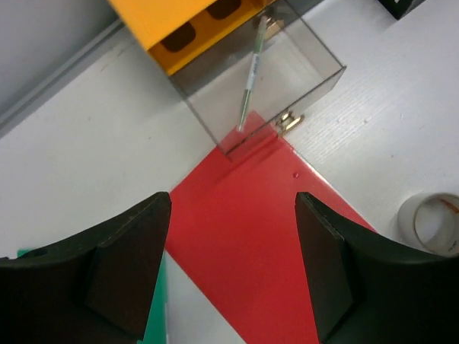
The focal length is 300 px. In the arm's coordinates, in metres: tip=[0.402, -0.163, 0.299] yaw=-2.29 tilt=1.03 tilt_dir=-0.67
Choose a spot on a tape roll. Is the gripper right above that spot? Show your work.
Tape roll: at (438, 222)
Spot straight below the gripper: (255, 205)
Offset right in the picture ≈ 0.262 m
Offset up in the picture ≈ -0.026 m
Picture right, in the arm's axes = (cos(yaw), sin(yaw)) = (cos(-2.29), sin(-2.29)) = (-0.659, -0.752)
Picture up, in the arm's axes = (-sin(yaw), cos(yaw)) = (0.752, -0.659)
Move = offset right × picture right + offset up × picture up = 0.262 × (-0.659, -0.752) + (-0.026) × (0.752, -0.659) = (-0.192, -0.180) m
Goal = tip + move = (0.402, -0.163) + (-0.192, -0.180) = (0.210, -0.343) m
Length of the move = √((-0.192)² + (-0.180)²) = 0.263 m
Lined up (within 0.02 m)? 0.263 ≥ 0.02, so no
